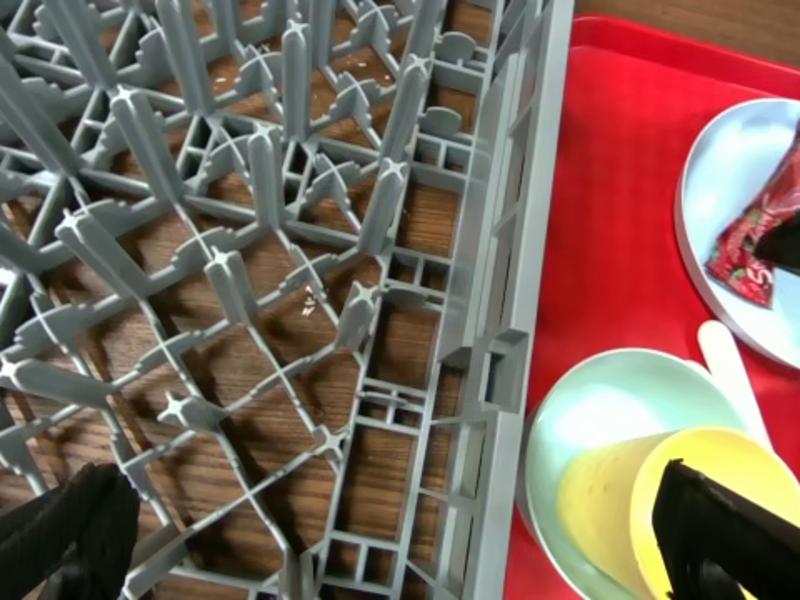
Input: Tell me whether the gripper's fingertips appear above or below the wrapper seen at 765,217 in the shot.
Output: In the shot, the gripper's fingertips are below the wrapper seen at 765,217.
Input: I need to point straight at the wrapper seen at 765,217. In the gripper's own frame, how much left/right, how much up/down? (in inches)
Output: It's 9 inches to the right and 1 inch down.
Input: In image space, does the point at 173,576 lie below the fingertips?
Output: Yes.
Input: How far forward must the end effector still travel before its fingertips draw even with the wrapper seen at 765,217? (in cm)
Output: It's 24 centimeters.
